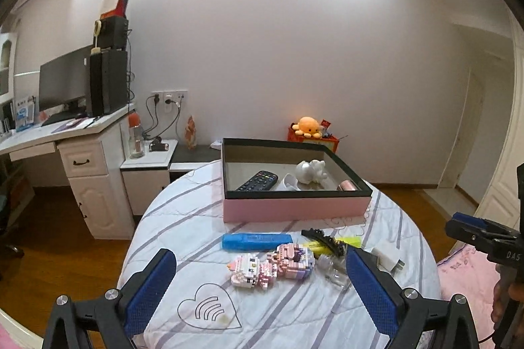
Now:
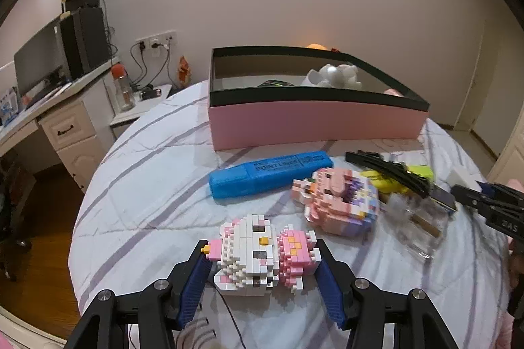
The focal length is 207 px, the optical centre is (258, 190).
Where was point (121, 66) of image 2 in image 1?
[136, 115]
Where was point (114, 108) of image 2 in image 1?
[125, 152]
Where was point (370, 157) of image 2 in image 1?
[316, 233]
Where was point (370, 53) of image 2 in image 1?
[357, 124]
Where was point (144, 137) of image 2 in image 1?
[177, 204]
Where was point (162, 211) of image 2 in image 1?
[196, 253]
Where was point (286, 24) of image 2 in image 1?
[284, 97]
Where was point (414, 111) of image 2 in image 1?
[360, 197]
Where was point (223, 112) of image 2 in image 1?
[232, 202]
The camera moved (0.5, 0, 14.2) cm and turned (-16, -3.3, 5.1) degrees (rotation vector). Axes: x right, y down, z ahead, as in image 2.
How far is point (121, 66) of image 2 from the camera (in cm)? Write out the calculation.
Same point in image 1: (136, 115)
Lens distortion: too large to triangulate
Depth by eye ≈ 69.8 cm
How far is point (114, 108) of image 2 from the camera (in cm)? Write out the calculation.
Same point in image 1: (125, 152)
Lens distortion: too large to triangulate
Depth by eye ≈ 83.6 cm
